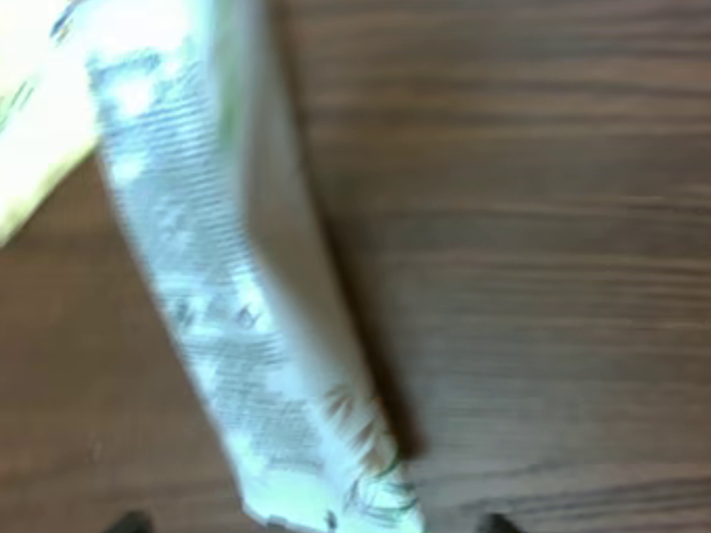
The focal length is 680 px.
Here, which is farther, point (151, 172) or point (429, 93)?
point (429, 93)

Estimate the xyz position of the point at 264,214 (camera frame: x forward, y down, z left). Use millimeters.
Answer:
(181, -14, 24)

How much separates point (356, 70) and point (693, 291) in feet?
0.41

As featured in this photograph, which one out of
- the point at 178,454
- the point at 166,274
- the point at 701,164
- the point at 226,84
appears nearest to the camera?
the point at 226,84

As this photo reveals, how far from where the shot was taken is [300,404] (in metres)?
0.19

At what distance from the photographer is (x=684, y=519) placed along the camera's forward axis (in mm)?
242

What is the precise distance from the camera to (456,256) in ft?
0.72

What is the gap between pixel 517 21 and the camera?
0.20 meters

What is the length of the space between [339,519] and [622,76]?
0.521ft

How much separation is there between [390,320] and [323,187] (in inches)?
1.97

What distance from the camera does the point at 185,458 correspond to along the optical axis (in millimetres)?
253

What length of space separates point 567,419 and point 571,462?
0.058 feet

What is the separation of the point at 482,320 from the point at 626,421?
61mm

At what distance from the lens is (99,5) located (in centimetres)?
15.9

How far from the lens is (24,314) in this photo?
24.0 centimetres

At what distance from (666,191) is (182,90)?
14.3 cm

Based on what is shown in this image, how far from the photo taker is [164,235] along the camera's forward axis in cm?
17.6

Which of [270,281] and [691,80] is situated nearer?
[270,281]

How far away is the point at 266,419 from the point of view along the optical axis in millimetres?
200

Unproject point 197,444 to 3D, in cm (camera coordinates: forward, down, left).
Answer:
(25.1, 6.7, 6.0)

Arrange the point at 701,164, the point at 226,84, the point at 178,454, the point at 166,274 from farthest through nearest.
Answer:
the point at 178,454, the point at 701,164, the point at 166,274, the point at 226,84

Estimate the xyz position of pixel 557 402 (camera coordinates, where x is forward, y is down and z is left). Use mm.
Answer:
(233, 46, -68)

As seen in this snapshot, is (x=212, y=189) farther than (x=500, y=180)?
No
